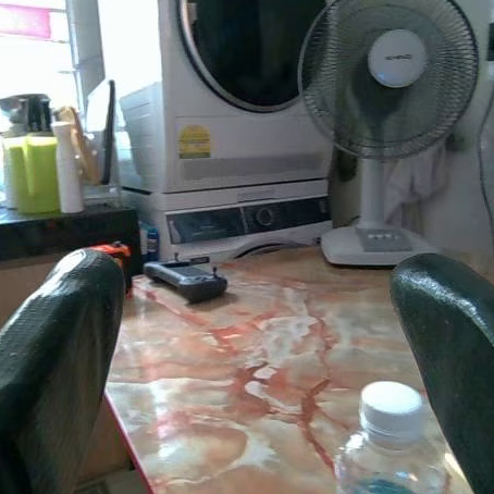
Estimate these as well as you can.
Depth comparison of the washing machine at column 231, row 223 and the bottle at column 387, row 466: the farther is the washing machine.
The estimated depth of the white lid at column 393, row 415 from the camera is 23 cm.
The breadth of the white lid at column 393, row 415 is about 3 cm.
